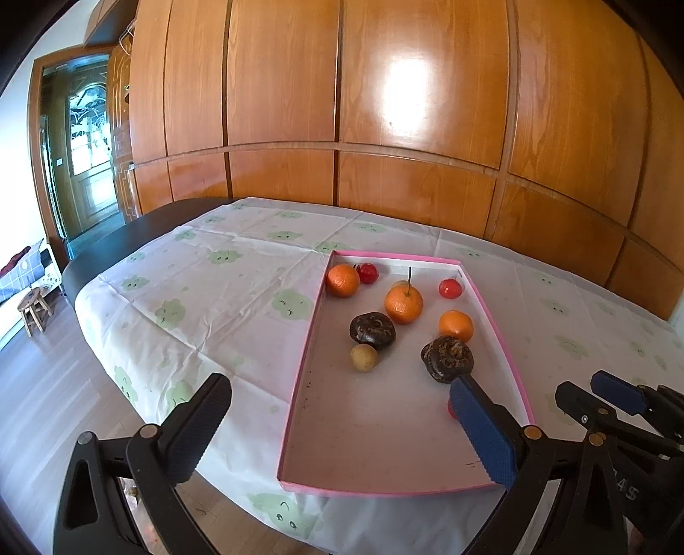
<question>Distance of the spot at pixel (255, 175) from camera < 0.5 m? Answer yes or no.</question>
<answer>No.</answer>
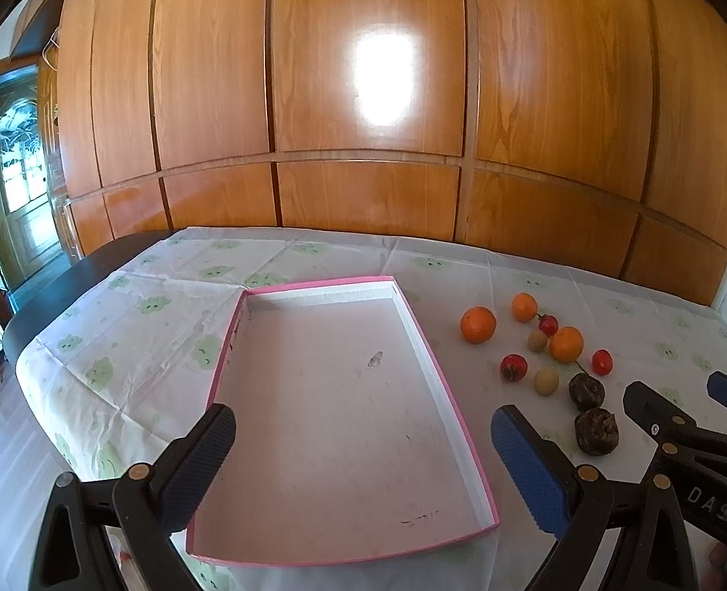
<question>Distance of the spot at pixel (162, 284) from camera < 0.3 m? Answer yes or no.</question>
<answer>No.</answer>
